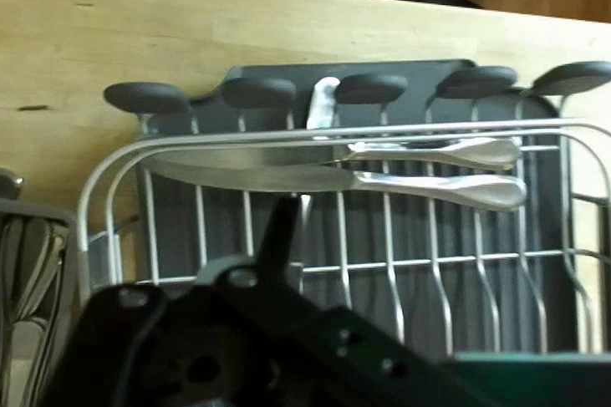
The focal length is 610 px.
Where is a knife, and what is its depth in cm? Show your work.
Location: (487, 191)
Opposite edges: (154, 164), (525, 195)
Apparent size = sqrt((525 - 154)^2 + (195 - 164)^2) = 372 px
True size ≈ 24.3 cm
Distance = focal length * true size / apparent size = 610 * 24.3 / 372 = 39.8 cm
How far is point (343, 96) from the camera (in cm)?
34.2
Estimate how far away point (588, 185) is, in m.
0.423
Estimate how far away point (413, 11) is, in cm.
45.7
